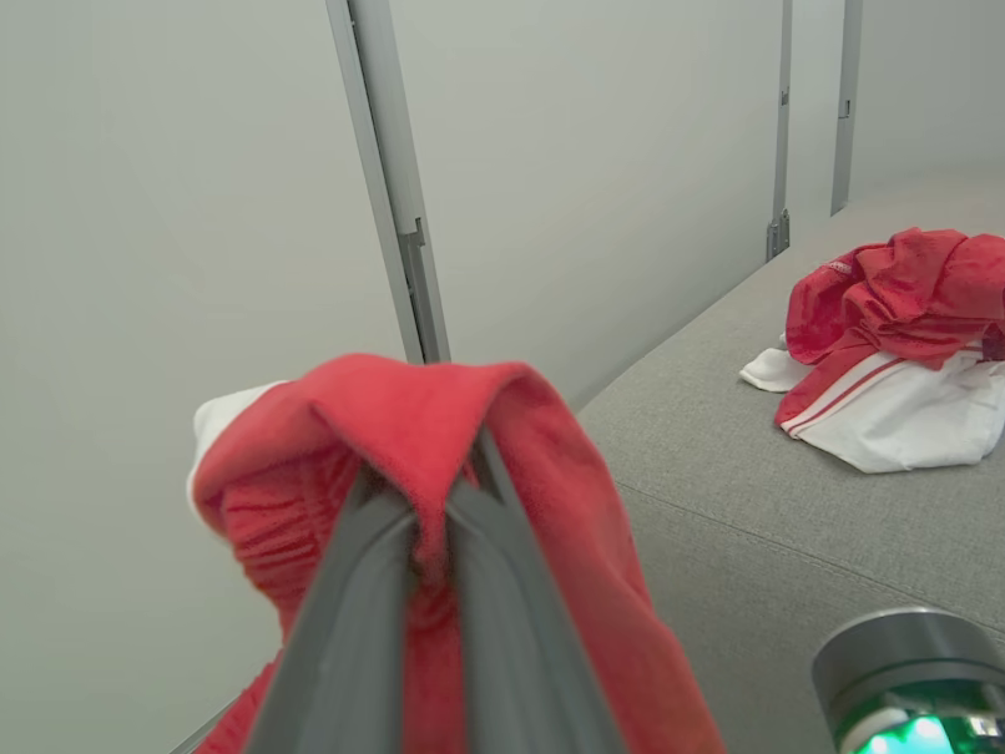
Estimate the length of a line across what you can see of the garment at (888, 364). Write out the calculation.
Physical size ≈ 16.5 cm
Opposite edges: (887, 470), (890, 238)
Size in pixels = √((890 - 887)² + (470 - 238)²) = 232 px
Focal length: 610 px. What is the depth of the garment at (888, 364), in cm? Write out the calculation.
Distance = focal length × physical size / size in pixels = 610 × 16.5 / 232 = 43.4 cm
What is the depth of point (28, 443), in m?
0.491
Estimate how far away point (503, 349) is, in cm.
88.4
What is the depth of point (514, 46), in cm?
77.8
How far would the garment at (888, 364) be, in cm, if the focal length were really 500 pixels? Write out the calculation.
Distance = focal length × physical size / size in pixels = 500 × 16.5 / 232 = 35.6 cm
